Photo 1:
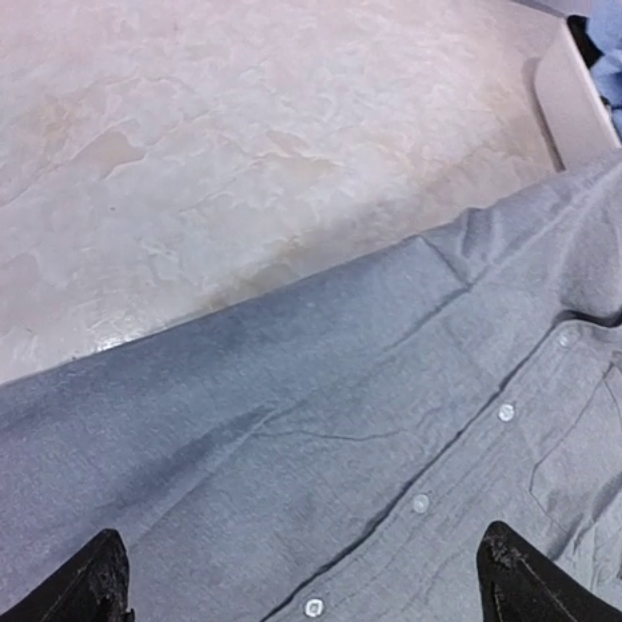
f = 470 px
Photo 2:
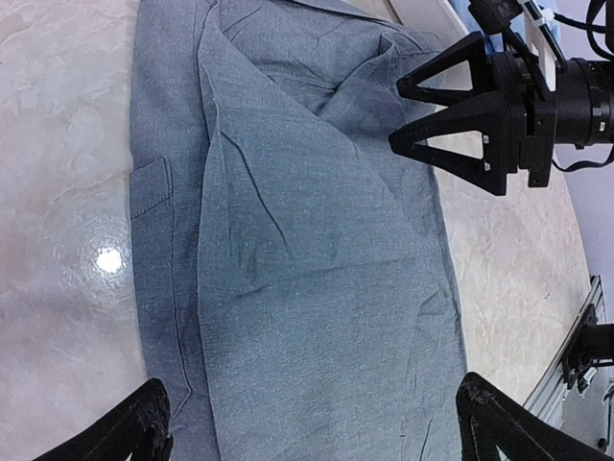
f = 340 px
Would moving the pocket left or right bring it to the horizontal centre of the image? Right
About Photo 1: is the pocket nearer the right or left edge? Right
